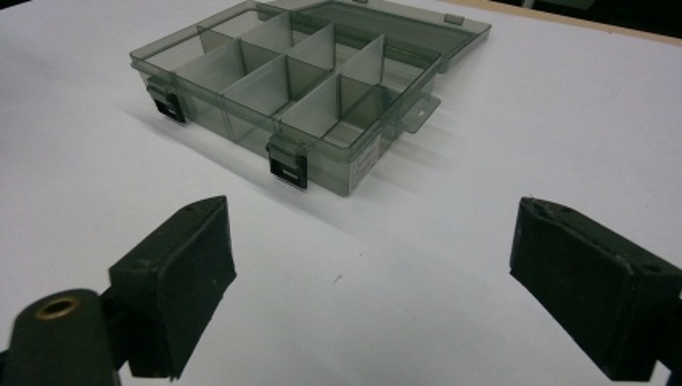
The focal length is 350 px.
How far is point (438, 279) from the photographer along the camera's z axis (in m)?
0.179

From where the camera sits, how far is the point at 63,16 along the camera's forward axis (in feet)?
1.324

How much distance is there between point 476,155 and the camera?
0.789 feet

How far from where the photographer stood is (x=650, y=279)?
0.060 meters

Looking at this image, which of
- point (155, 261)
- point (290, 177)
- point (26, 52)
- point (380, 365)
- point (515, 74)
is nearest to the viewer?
point (155, 261)

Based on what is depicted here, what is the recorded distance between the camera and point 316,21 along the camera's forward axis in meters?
0.296

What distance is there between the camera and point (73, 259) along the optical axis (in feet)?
0.617

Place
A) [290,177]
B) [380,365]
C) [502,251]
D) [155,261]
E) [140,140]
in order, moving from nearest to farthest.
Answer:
[155,261] → [380,365] → [502,251] → [290,177] → [140,140]

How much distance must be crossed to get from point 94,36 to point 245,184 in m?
0.296

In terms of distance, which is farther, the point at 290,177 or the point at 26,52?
the point at 26,52

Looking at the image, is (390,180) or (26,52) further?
(26,52)

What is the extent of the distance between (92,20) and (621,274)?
52.0 cm

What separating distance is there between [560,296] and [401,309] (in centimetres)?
9.8

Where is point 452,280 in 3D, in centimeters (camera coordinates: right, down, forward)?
(5.7, 4.5, 17.8)

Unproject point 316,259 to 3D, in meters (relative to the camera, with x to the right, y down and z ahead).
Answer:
(-0.013, 0.036, 0.187)

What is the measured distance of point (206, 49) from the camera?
29.7 centimetres

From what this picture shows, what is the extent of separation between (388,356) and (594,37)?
389 mm

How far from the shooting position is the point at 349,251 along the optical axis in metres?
0.190

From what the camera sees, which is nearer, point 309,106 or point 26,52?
point 309,106

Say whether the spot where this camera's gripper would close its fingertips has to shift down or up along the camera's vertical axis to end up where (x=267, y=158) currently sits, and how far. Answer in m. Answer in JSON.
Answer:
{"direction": "up", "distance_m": 0.030}

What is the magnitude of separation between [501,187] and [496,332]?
95 mm

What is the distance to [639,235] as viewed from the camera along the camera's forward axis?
0.196 m

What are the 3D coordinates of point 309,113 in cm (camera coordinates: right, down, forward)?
(-2.0, -5.1, 22.5)

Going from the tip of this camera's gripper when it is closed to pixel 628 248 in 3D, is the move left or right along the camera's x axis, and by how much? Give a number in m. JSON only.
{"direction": "right", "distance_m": 0.047}

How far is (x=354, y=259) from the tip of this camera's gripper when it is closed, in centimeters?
8.0

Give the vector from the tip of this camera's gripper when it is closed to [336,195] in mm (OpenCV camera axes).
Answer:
(-11, -5, 105)

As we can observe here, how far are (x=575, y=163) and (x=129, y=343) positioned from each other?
0.266m
